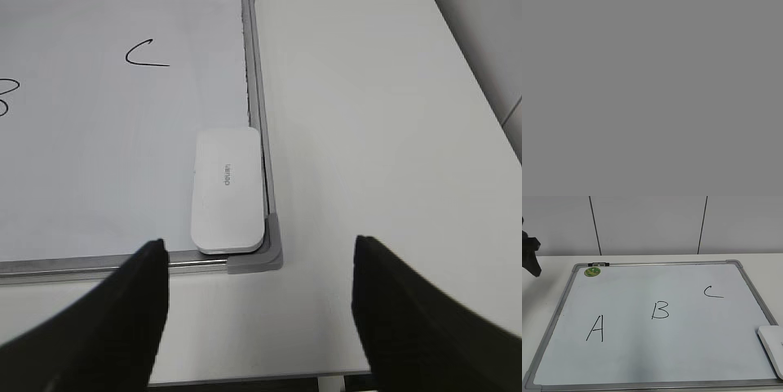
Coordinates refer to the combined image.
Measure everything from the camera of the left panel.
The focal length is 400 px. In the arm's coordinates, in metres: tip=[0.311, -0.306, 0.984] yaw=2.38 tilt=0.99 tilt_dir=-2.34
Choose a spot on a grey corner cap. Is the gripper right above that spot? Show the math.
Grey corner cap: pixel (273, 249)
Spot straight below the gripper: (253, 365)
Error right in the image ≈ 0.017 m
Error up in the image ≈ 0.084 m
Image right, in the arm's axes = (cos(yaw), sin(yaw)) = (cos(2.38), sin(2.38)) = (-0.724, 0.690)
Image up, in the arm's axes = (-sin(yaw), cos(yaw)) = (-0.690, -0.724)
Move = error right * image right + error up * image up = 0.017 * (-0.724, 0.690) + 0.084 * (-0.690, -0.724) = (-0.070, -0.049) m
New position = tip + move = (0.311, -0.306) + (-0.070, -0.049) = (0.241, -0.355) m
Distance to move = sqrt((-0.070)^2 + (-0.049)^2) = 0.085 m
Lined up (within 0.02 m)? 0.085 >= 0.02, so no
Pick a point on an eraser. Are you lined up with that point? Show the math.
Eraser: pixel (227, 190)
Spot straight below the gripper: (253, 365)
Error right in the image ≈ -0.022 m
Error up in the image ≈ 0.139 m
Image right, in the arm's axes = (cos(yaw), sin(yaw)) = (cos(2.38), sin(2.38)) = (-0.724, 0.690)
Image up, in the arm's axes = (-sin(yaw), cos(yaw)) = (-0.690, -0.724)
Move = error right * image right + error up * image up = -0.022 * (-0.724, 0.690) + 0.139 * (-0.690, -0.724) = (-0.080, -0.116) m
New position = tip + move = (0.311, -0.306) + (-0.080, -0.116) = (0.231, -0.422) m
Distance to move = sqrt((-0.080)^2 + (-0.116)^2) = 0.141 m
Lined up (within 0.02 m)? 0.141 >= 0.02, so no
